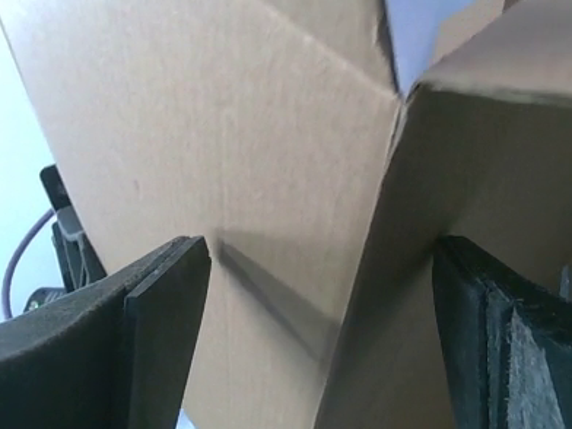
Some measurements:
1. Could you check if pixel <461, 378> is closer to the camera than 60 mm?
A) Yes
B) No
B) No
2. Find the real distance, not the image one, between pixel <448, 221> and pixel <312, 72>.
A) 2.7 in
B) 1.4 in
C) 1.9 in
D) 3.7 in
C) 1.9 in
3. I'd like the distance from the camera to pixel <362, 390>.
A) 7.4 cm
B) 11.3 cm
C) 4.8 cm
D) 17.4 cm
D) 17.4 cm
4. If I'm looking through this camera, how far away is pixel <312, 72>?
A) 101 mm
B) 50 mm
A) 101 mm
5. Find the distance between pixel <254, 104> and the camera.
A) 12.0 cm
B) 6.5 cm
A) 12.0 cm
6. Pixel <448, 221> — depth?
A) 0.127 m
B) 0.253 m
A) 0.127 m
